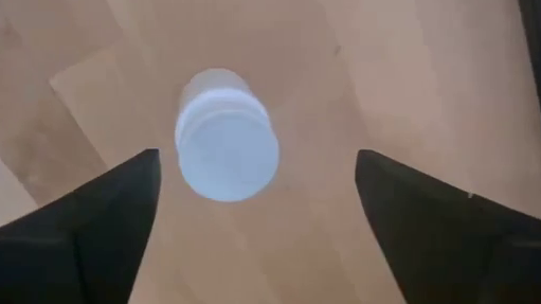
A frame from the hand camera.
To fit around the upright bottle, the fingers should spread 3.5 cm.
